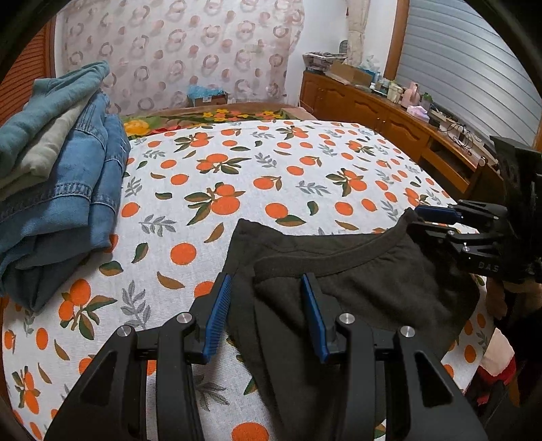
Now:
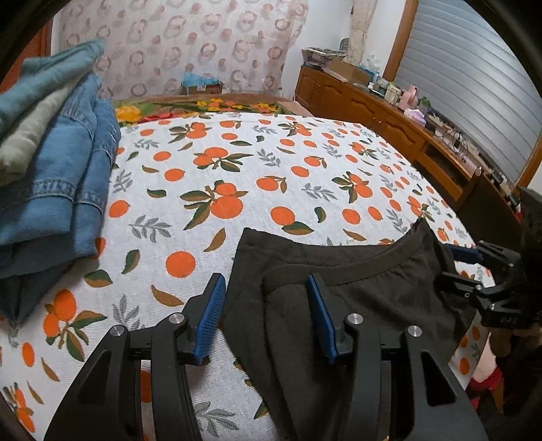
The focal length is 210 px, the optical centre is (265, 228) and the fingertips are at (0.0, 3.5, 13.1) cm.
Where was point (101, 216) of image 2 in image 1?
[115, 216]
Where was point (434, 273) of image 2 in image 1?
[426, 256]
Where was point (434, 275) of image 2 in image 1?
[426, 258]
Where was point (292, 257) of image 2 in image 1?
[283, 247]
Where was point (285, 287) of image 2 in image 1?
[277, 279]
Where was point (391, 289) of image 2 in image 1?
[382, 276]
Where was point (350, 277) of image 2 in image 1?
[340, 267]
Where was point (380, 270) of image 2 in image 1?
[370, 257]
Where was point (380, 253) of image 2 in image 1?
[371, 241]
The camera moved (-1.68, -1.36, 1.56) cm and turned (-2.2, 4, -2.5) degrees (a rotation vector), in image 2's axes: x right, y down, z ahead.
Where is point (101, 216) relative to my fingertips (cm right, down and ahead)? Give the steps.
Match in image 1: (115, 216)
Lens distortion: too large to triangulate
Depth by eye ≈ 13.0 cm
Right of the camera ≈ -13.2 cm
Down from the camera ≈ -0.9 cm
From the fingertips = (right, down, depth) - fingertips = (-13.2, -0.9, 13.0) - (0.0, 3.5, 13.1) = (-13.2, -4.4, -0.1) cm
Is that point where the fingertips would close? no
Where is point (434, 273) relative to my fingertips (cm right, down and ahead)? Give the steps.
Match in image 1: (426, 256)
Lens distortion: too large to triangulate
Depth by eye ≈ 13.2 cm
Right of the camera ≈ 14.4 cm
Down from the camera ≈ 3.8 cm
From the fingertips = (right, down, depth) - fingertips = (14.4, 3.8, 13.2) - (0.0, 3.5, 13.1) = (14.4, 0.3, 0.1) cm
Is that point where the fingertips would close? no
